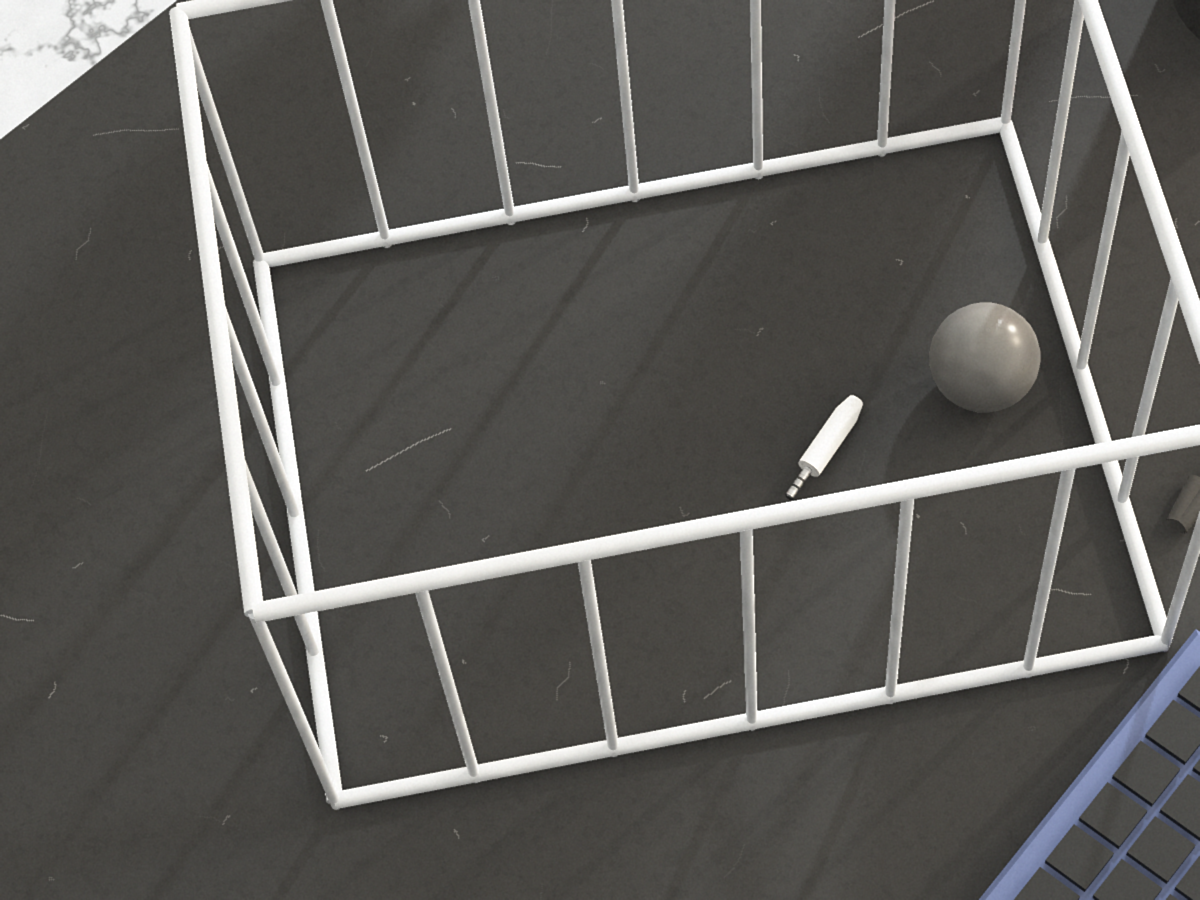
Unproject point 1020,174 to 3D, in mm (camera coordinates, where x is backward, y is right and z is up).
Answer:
(-1001, 160, 105)

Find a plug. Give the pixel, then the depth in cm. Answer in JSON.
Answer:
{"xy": [826, 442], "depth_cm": 95.0}

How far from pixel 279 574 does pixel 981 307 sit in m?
0.27

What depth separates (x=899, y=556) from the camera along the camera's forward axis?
80.7cm

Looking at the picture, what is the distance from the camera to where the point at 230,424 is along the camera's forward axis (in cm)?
79.2

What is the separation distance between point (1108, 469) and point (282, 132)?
350mm

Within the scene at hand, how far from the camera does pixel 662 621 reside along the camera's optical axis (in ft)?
3.05

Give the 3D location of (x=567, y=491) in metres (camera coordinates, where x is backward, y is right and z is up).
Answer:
(-0.957, -0.012, -0.015)

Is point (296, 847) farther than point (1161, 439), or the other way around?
point (296, 847)

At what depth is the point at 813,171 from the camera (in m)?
1.02

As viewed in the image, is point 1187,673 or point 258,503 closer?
point 258,503

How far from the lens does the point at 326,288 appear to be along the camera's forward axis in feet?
3.30

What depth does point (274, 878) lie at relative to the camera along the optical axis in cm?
89.4

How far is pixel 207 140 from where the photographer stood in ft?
3.42

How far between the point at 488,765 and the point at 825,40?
0.33 metres

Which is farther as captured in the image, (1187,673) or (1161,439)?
(1187,673)

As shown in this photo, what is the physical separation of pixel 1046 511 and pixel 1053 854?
0.446 feet

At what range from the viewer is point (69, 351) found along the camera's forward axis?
99.9 cm
